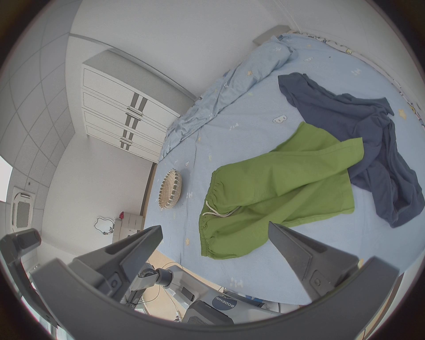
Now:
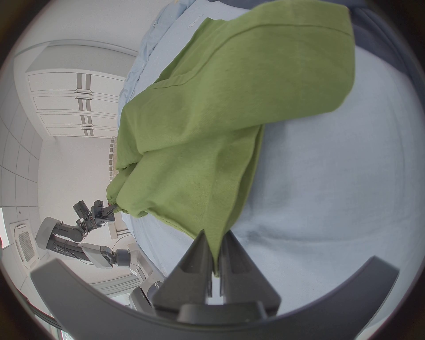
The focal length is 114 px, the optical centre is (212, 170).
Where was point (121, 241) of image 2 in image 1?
hidden
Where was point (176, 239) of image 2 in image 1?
[266, 255]
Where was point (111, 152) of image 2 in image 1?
[175, 183]
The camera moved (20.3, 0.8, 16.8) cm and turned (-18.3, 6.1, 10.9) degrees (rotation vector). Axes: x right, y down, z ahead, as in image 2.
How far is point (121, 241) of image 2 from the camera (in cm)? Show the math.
Match in image 1: hidden, so can't triangulate
Estimated depth ≈ 229.0 cm
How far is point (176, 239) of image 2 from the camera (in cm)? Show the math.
Match in image 1: (266, 255)
Lens distortion: too large to triangulate
Estimated depth ≈ 15.1 cm
